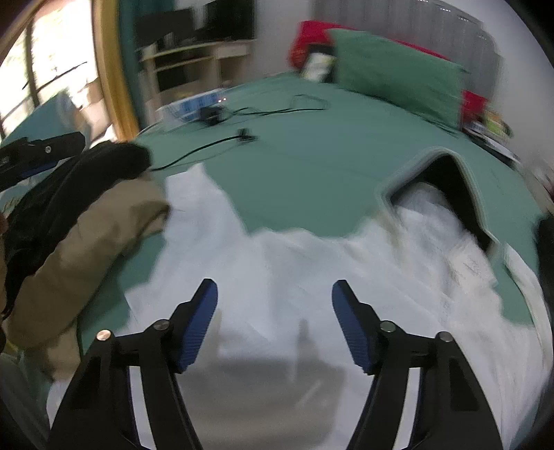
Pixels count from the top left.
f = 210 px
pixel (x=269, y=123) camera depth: 0.473m.
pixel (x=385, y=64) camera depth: 0.627m.
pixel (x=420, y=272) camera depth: 0.200m.
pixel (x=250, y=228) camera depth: 0.257m.
